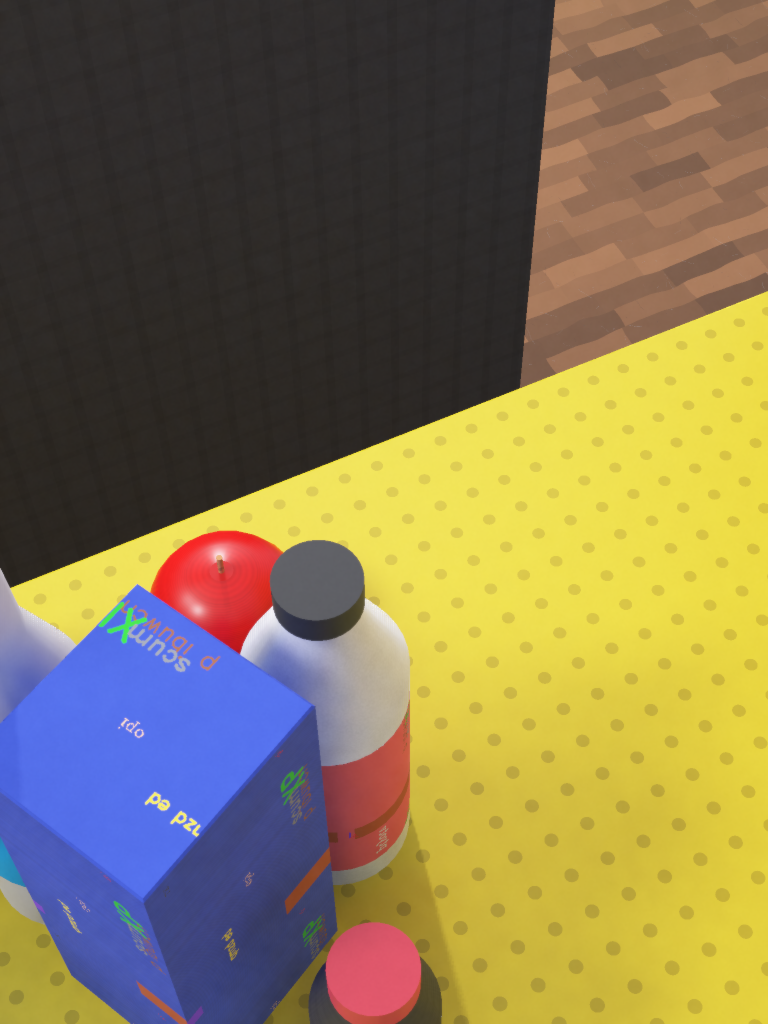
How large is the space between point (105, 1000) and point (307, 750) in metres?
0.185

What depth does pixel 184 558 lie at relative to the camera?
0.677m

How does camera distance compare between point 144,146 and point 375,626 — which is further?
point 144,146

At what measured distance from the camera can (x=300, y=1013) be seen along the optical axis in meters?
0.630

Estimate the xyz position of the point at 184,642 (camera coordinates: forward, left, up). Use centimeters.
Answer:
(50.1, 6.1, -4.0)

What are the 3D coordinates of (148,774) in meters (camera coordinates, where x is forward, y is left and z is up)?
(0.477, 0.068, -0.076)

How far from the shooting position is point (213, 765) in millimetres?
478

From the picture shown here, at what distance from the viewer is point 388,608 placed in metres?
0.730

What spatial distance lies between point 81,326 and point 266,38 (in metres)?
0.225

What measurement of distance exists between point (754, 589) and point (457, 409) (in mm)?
596

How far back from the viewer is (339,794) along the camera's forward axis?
58.7cm

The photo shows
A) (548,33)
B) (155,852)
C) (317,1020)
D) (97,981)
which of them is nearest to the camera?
(155,852)

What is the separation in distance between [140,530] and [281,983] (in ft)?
2.165

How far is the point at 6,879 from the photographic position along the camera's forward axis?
2.030 feet

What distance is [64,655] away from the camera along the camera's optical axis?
54.2cm

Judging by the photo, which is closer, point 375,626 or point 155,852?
point 155,852

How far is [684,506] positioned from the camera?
0.758 meters
